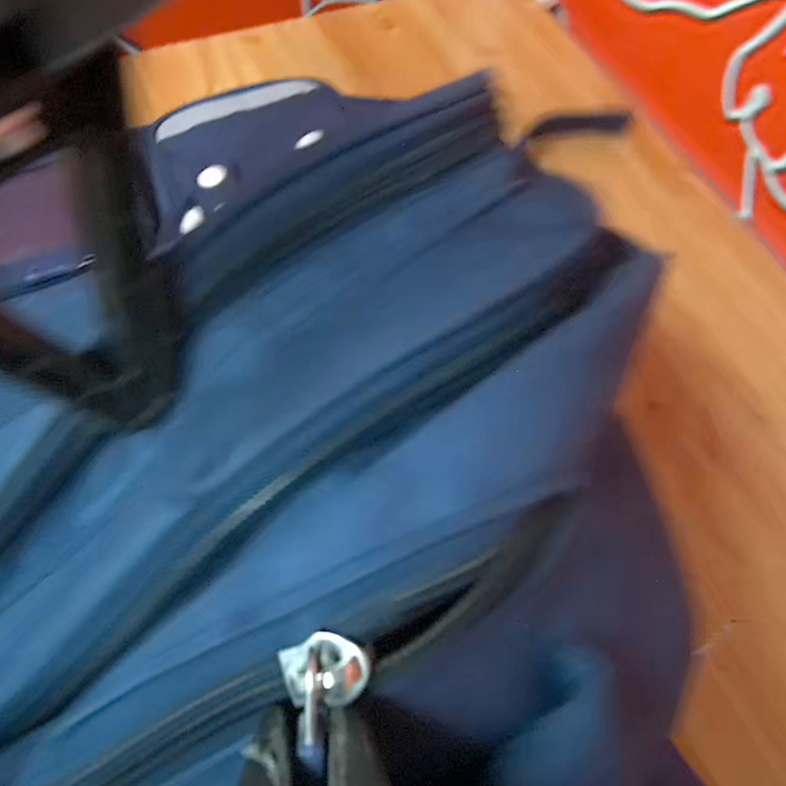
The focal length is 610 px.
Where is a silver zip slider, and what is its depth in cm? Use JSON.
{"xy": [326, 667], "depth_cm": 9.1}
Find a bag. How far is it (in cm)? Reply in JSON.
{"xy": [321, 607], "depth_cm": 11.4}
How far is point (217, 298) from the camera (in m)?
0.141
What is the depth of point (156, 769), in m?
0.112
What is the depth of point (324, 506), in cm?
12.2
